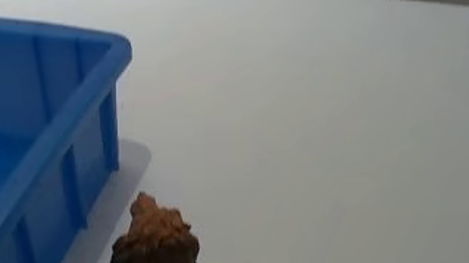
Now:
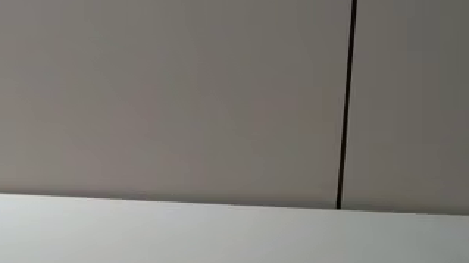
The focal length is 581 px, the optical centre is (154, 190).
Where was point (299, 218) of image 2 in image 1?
[348, 2]
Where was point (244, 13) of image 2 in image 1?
out of view
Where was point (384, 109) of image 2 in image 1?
out of view
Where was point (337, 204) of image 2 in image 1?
out of view
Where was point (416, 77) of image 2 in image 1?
out of view
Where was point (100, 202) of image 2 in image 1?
out of view
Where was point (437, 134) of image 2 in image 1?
out of view
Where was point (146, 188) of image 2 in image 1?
out of view
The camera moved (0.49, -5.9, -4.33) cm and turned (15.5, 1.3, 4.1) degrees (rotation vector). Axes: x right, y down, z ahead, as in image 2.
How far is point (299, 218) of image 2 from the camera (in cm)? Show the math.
Same point in image 1: (348, 2)
Lens distortion: small
With the camera's turn undone = (348, 2) rotated by (-15.5, -1.3, -4.1) degrees = (316, 154)
Disparity in y = 154 − 218 = -64 px
Pixels from centre = 154 − 190 = -36 px
Depth = (focal length × move down − pixels from centre × move ahead) ÷ disparity = (581 × (-5.9) − (-36) × (-4.33)) ÷ (-64) = (-3427.9 − 155.88) ÷ (-64) = -3583.78 ÷ (-64) = 56.0 cm
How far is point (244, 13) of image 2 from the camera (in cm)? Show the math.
Same point in image 1: out of view, so can't triangulate
Depth by eye ≈ 50.9 cm
